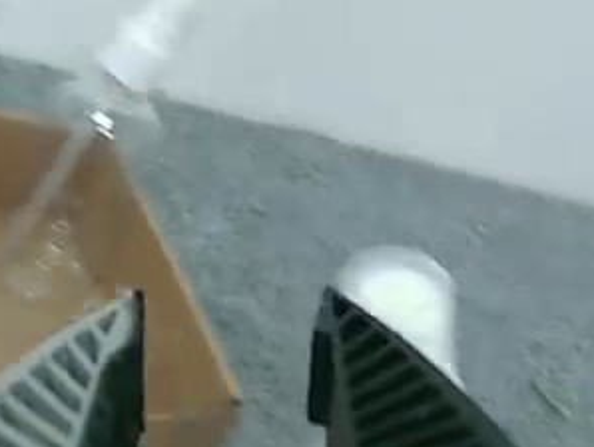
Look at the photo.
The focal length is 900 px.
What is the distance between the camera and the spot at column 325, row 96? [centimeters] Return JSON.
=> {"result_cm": 65.0}
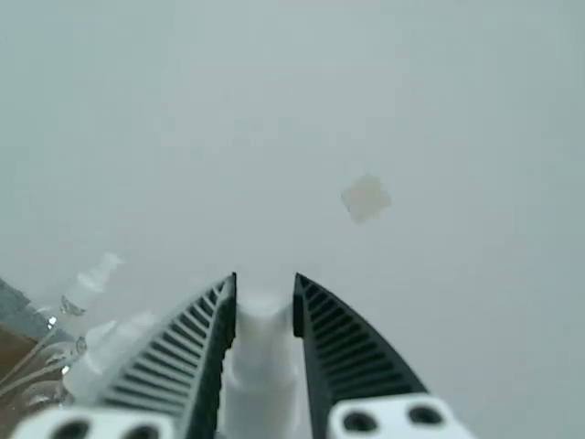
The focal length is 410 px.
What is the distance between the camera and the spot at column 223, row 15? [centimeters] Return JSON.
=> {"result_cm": 42.8}
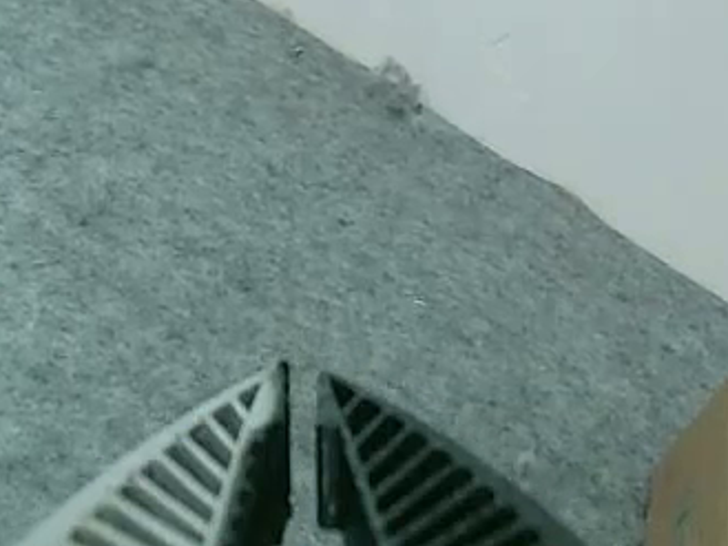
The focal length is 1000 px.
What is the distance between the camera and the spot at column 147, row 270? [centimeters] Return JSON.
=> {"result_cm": 36.4}
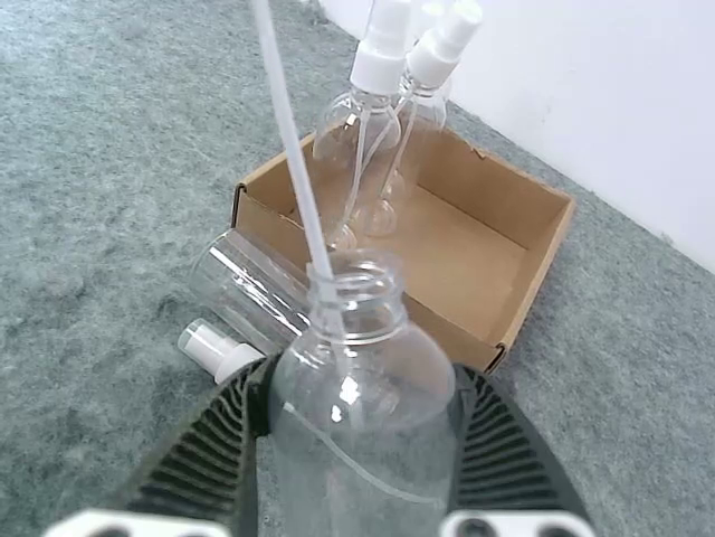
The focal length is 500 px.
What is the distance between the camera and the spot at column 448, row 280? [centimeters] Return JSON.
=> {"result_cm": 32.3}
